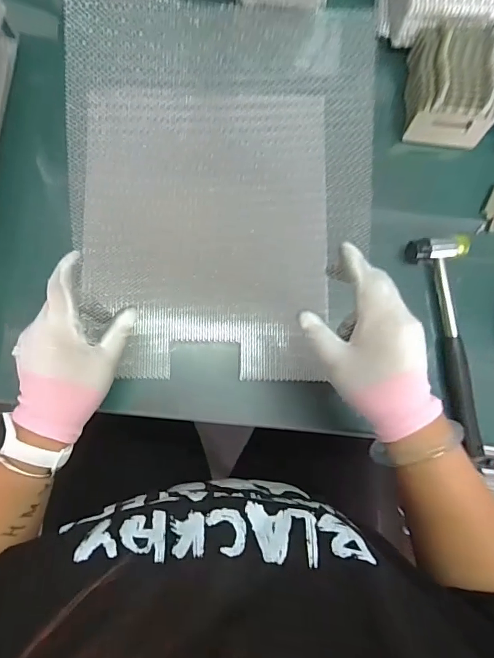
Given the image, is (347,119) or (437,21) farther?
(437,21)

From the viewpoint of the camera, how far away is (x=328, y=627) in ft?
0.864

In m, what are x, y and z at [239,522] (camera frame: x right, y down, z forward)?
(-0.007, 0.136, 0.316)

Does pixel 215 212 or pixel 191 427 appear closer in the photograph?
pixel 215 212

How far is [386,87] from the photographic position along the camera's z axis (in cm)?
60.4

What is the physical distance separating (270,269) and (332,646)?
302 millimetres

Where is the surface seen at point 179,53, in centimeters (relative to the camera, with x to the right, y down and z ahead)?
(-6.2, -24.0, 40.6)

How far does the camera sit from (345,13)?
1.425 feet

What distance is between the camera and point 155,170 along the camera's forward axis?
41.2 centimetres

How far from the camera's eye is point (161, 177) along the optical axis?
41.4cm

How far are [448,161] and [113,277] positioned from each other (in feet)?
1.493

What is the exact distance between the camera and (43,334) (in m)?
0.353

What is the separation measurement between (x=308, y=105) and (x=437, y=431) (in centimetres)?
30.7

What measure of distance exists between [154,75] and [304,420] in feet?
1.222

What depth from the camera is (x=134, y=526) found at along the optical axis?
29.8cm

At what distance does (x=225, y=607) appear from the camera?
0.266m

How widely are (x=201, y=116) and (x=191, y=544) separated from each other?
0.356 meters

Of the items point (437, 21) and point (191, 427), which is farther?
point (191, 427)

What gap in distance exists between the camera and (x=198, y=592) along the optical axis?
0.880 feet

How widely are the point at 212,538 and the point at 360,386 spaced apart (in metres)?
0.175

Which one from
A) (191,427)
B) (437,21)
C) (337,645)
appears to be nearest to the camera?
(337,645)

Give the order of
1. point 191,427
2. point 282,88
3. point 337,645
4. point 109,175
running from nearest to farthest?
point 337,645, point 109,175, point 282,88, point 191,427

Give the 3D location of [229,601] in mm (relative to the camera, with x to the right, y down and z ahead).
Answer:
(-12, 166, 270)
